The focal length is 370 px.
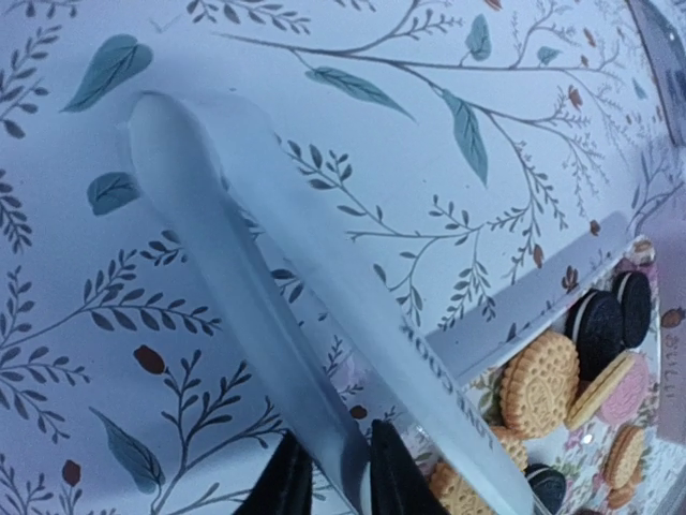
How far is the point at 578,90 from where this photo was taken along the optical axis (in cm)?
16.7

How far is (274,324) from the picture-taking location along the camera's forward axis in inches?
3.84

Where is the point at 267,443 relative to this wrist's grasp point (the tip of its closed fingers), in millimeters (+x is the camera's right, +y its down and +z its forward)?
(-23, 8, 9)

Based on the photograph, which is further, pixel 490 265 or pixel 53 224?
pixel 490 265

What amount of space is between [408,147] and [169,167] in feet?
0.26

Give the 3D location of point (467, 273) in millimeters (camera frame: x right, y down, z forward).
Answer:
(48, 7, 130)

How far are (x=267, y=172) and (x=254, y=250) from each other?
2.3 centimetres

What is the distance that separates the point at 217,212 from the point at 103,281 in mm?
38

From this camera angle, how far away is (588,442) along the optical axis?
0.16 metres

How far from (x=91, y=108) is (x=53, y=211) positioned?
3.2 cm

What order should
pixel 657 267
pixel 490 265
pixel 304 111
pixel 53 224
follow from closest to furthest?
pixel 53 224 → pixel 304 111 → pixel 490 265 → pixel 657 267

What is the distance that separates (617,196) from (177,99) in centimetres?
23.6

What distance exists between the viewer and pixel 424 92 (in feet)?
0.41

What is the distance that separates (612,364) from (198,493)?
0.18 meters

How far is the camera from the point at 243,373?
10.1 centimetres

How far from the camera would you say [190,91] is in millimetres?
96

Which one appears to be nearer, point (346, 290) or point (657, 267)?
point (346, 290)

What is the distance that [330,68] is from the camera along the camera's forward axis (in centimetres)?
11.2

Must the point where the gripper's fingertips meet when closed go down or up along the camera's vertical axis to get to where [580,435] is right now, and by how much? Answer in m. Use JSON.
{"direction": "down", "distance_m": 0.050}

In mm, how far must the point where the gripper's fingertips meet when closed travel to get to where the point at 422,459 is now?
47

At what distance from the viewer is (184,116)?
0.09 metres

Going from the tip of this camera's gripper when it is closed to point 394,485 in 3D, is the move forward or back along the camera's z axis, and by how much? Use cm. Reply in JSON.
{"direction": "back", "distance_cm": 3.2}

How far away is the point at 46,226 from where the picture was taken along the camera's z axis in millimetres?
80

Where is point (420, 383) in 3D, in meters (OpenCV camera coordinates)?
(0.024, 0.039, 0.103)

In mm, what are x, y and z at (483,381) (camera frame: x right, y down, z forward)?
(56, 50, 130)

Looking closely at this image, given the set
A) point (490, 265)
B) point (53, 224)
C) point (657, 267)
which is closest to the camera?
point (53, 224)

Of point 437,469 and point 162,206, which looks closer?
point 162,206
